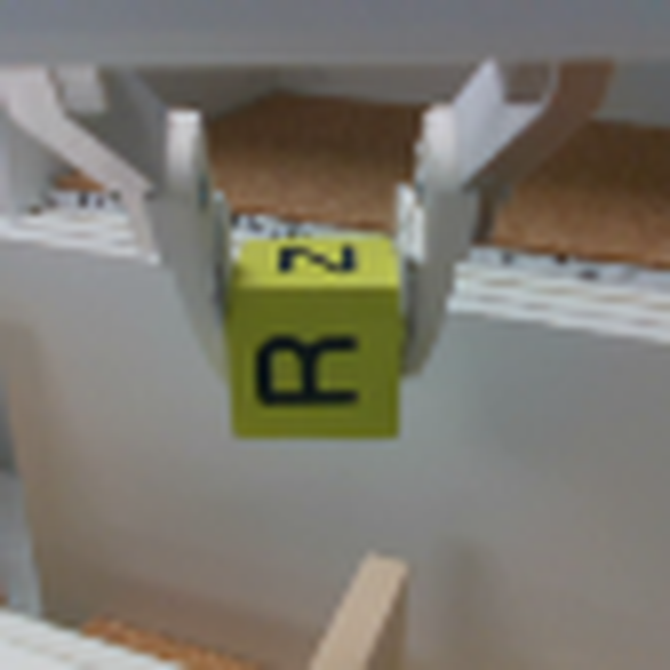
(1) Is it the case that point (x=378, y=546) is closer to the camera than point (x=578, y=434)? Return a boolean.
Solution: false
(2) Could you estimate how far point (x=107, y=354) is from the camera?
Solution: It's 0.374 meters away.
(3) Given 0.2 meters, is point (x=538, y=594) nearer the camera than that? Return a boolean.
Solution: false
